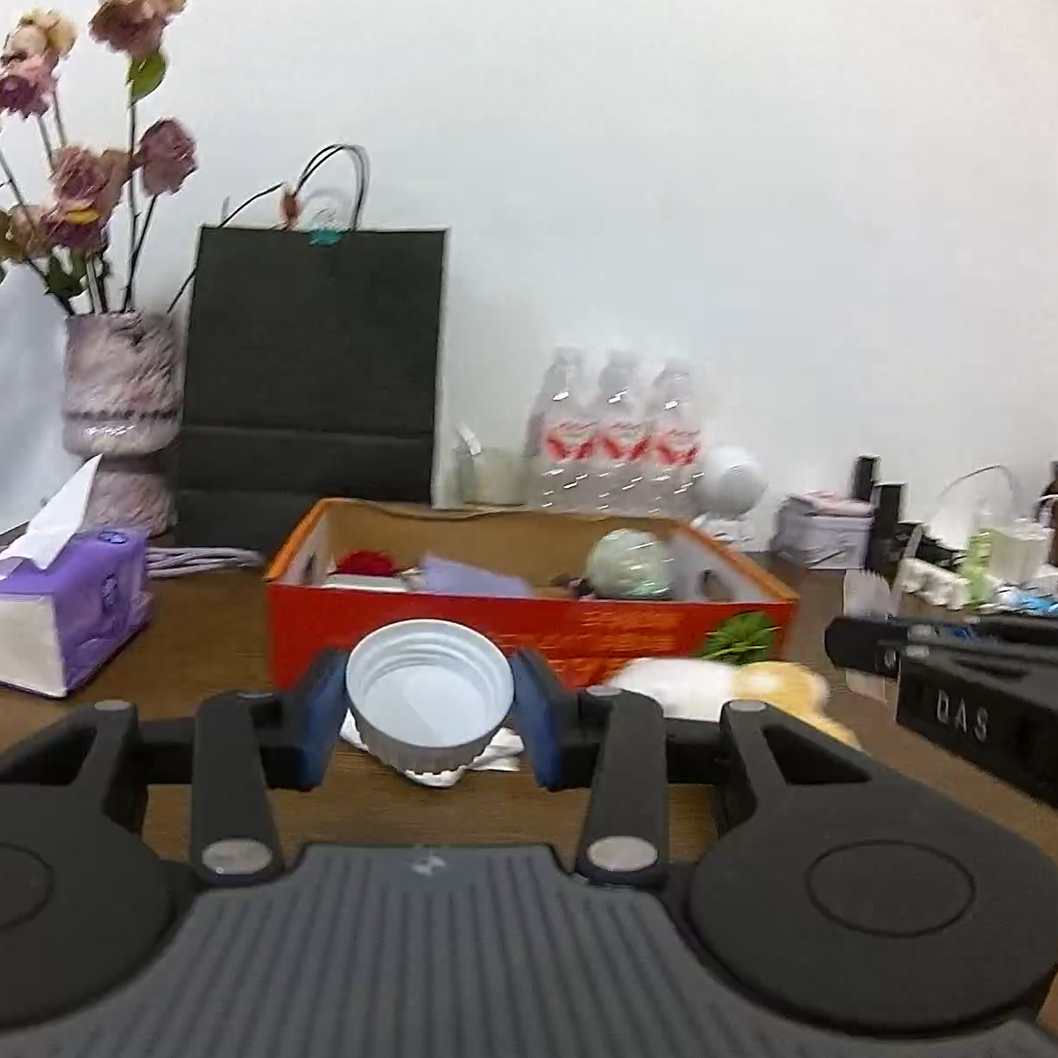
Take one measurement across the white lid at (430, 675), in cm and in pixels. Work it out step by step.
Physical span ≈ 3.4 cm
Edges: (427, 772), (432, 619)
Span in pixels = √((432 − 427)² + (772 − 619)²) = 153 px
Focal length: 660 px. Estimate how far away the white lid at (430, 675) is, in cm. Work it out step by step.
Depth = focal length × physical span / span in pixels = 660 × 3.4 / 153 = 14.7 cm
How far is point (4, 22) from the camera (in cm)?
59.7
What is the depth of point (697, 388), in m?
0.731
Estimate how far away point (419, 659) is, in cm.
14.1
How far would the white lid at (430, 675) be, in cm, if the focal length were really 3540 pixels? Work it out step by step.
Depth = focal length × physical span / span in pixels = 3540 × 3.4 / 153 = 78.7 cm
